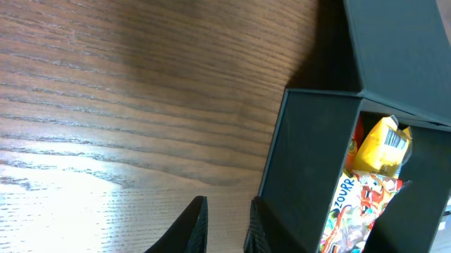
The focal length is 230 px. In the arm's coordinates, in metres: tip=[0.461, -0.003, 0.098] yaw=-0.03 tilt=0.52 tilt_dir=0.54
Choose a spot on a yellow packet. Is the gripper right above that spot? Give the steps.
Yellow packet: pixel (381, 153)
Spot straight below the gripper: (170, 144)
Error right in the picture: about 0.207 m
Error up in the picture: about -0.019 m
Picture right, in the arm's axes = (cos(yaw), sin(yaw)) = (cos(-0.03), sin(-0.03)) = (1.000, -0.030)
Picture up, in the arm's axes = (-sin(yaw), cos(yaw)) = (0.030, 1.000)
Move = error right * picture right + error up * picture up = 0.207 * (1.000, -0.030) + (-0.019) * (0.030, 1.000) = (0.206, -0.025) m
New position = tip + move = (0.461, -0.003) + (0.206, -0.025) = (0.667, -0.028) m
Length of the move = sqrt(0.206^2 + (-0.025)^2) = 0.208 m
Lined up (within 0.02 m)? 0.208 >= 0.02, so no
